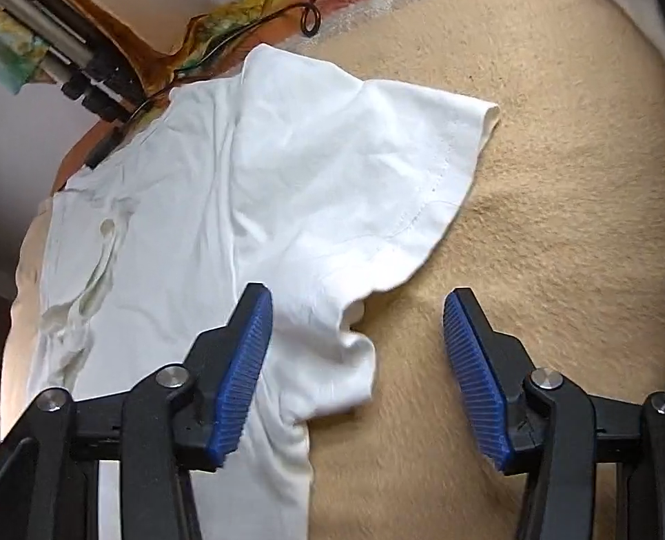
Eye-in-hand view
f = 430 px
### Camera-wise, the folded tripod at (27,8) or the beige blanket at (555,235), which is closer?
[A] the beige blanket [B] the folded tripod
A

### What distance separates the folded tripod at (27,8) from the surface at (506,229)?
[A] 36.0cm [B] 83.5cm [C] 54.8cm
A

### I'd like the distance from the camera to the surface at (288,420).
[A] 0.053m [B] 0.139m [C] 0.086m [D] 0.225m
B

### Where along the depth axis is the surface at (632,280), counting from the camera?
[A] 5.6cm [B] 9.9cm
B

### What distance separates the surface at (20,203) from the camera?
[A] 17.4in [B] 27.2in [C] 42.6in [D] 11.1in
B

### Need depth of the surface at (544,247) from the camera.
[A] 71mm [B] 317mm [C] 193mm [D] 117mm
D

